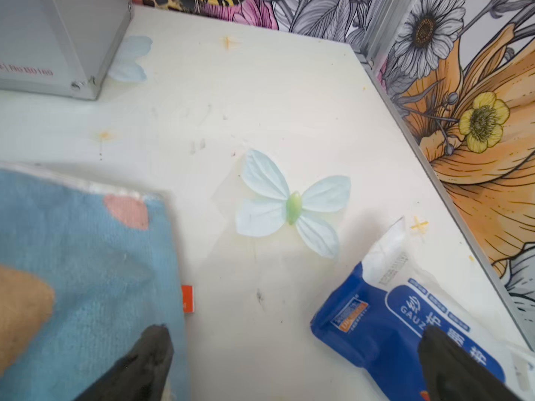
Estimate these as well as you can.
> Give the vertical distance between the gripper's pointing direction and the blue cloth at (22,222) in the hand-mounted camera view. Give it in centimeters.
1.3 up
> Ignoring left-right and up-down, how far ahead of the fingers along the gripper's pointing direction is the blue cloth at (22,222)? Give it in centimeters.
5.2
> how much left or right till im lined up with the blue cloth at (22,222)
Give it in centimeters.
15.1 left
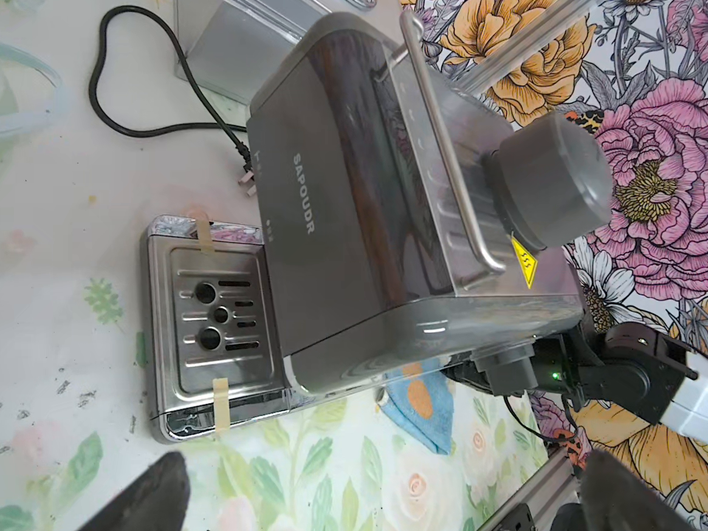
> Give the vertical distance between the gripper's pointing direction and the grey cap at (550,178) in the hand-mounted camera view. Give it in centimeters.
1.9 up
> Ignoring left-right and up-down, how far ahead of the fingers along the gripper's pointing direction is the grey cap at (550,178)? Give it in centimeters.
14.8
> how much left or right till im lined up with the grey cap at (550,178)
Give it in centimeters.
8.6 right
